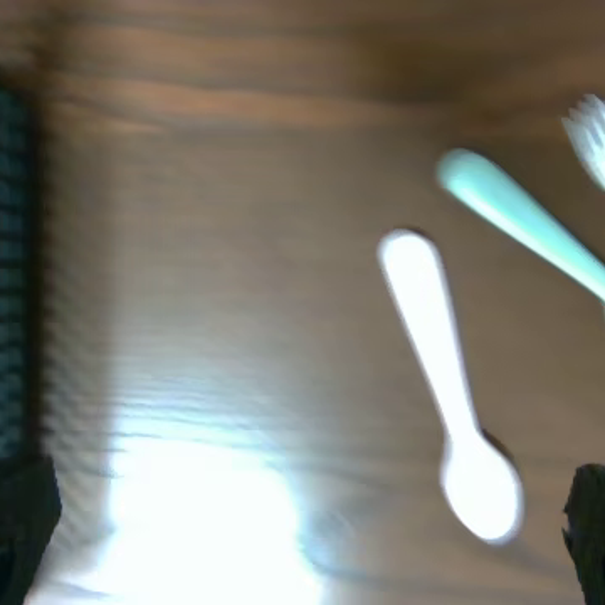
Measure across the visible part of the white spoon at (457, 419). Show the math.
Actual size ~ 16.7 cm
Opposite edges: (391, 234), (502, 542)
Size in pixels = sqrt((502 - 391)**2 + (542 - 234)**2) = 327 px
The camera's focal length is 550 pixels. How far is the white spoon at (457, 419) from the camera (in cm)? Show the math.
Distance from the camera = focal length * actual size / size in pixels = 550 * 16.7 / 327 = 28.1 cm
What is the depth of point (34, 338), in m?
0.271
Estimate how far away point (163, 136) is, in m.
0.264
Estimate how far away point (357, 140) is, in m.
0.263
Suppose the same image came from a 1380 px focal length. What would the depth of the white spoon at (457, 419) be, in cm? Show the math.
Distance from the camera = focal length * actual size / size in pixels = 1380 * 16.7 / 327 = 70.5 cm
